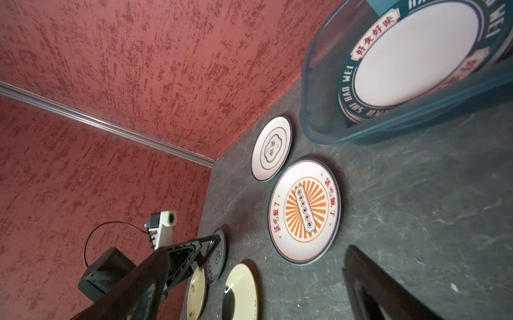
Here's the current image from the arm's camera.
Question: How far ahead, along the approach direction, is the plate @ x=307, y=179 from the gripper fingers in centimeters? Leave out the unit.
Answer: 23.7

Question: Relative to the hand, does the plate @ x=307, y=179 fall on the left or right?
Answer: right

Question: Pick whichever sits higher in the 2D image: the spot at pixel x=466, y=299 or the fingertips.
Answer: the fingertips

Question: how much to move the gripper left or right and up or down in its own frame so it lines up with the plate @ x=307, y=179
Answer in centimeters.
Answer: right 11.1, down 11.3

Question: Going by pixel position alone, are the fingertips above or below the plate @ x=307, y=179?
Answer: below

